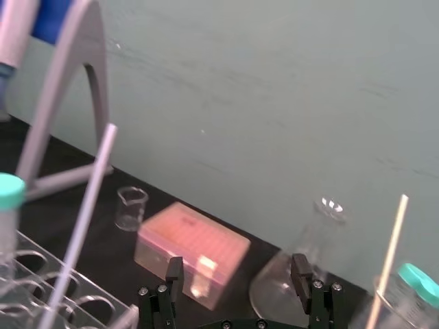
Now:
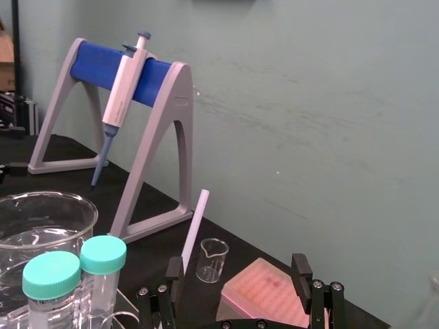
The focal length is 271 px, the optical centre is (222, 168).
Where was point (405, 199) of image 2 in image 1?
[310, 153]
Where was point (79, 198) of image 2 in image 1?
out of view
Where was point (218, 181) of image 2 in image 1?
[143, 141]
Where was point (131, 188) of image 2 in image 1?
[35, 137]
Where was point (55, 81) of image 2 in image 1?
out of view
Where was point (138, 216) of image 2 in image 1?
[47, 171]
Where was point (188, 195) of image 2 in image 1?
hidden
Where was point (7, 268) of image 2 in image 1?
out of view
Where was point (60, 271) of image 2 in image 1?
out of view
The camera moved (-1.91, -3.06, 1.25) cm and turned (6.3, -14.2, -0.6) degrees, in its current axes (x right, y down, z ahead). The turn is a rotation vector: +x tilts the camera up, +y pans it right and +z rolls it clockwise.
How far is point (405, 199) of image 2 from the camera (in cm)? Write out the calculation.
In image 1: (310, 153)
Lens distortion: small
Without the rotation = (310, 153) rotated by (-6.3, 14.2, 0.6) degrees = (393, 184)
Shift in y = 184 - 199 = -15 px
Pixels from centre = 184 - 168 = 16 px
Depth = (focal length * move down - pixels from centre * move ahead) / shift = (271 * (-3.06) - 16 * 1.25) / (-15) = (-829.26 - 20) / (-15) = -849.26 / (-15) = 56.6 cm
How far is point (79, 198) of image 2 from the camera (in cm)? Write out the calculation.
In image 1: out of view, so can't triangulate
Estimated depth ~ 27.8 cm
